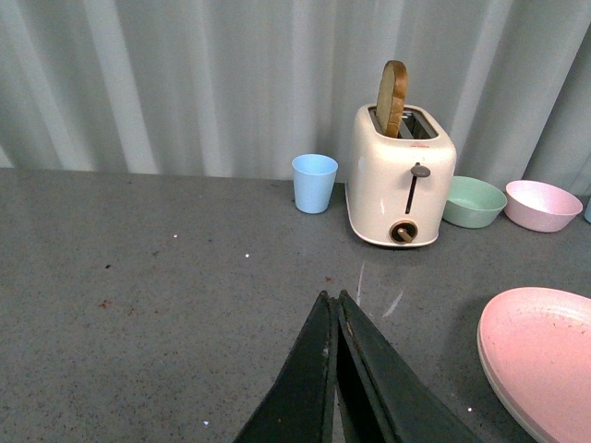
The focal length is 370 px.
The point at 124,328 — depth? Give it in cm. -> Close to 42cm.
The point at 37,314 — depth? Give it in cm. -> Close to 44cm.
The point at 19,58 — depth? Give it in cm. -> Close to 63cm.
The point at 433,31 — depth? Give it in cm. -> Close to 61cm.
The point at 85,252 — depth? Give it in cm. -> Close to 54cm.
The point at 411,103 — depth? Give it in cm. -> Close to 67cm.
